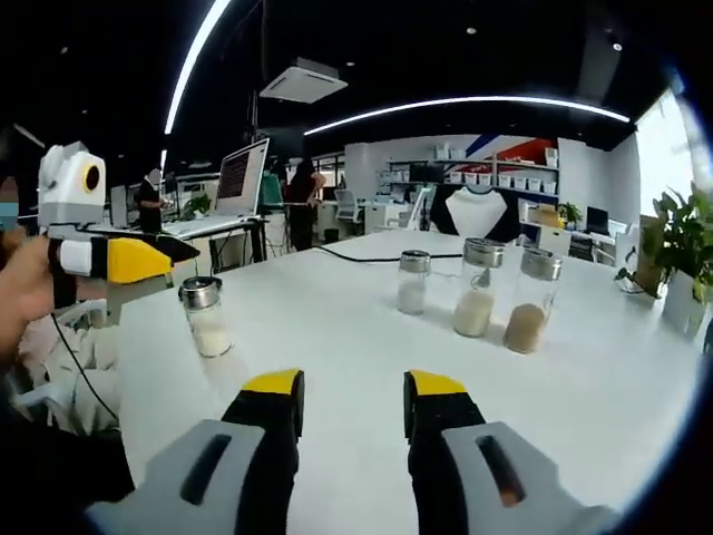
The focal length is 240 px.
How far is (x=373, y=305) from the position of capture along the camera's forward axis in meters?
0.378

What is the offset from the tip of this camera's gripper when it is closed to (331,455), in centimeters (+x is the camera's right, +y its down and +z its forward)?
(-2.7, 8.5, 0.5)

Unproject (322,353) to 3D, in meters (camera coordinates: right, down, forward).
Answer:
(-0.035, 0.101, 0.259)

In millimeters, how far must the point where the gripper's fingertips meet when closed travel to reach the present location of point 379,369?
119

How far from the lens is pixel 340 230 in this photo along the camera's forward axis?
422.5cm

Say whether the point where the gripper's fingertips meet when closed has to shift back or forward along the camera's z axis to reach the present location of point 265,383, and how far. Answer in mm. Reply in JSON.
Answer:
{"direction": "back", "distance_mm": 42}

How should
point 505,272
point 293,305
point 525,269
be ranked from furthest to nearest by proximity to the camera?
1. point 505,272
2. point 293,305
3. point 525,269

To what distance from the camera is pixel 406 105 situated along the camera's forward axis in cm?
325.6

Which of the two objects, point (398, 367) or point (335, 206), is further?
point (335, 206)

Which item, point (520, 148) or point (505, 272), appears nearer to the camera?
point (505, 272)

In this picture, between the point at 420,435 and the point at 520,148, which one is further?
the point at 520,148

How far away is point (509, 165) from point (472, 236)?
428.3cm

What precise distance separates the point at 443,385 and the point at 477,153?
5640mm

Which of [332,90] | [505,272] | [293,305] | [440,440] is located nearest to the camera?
[440,440]

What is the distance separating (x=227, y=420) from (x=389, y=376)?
19.4cm

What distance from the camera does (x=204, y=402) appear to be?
165 millimetres

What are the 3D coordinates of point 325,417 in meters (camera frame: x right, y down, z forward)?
(-0.023, 0.129, 0.171)

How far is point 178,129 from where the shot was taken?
3140 millimetres

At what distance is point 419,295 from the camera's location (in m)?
0.338

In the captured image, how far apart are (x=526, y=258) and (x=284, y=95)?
3.744 m

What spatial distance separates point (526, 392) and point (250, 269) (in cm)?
61.3

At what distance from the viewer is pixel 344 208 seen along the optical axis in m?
3.863

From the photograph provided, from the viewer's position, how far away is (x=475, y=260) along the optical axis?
0.257 m

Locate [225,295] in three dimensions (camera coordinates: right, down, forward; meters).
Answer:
(-0.249, 0.057, 0.409)

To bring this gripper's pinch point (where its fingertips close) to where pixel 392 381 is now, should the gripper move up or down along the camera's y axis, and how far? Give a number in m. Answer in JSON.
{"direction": "down", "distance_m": 0.060}

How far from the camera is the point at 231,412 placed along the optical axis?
60 mm

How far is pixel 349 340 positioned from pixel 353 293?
145 mm
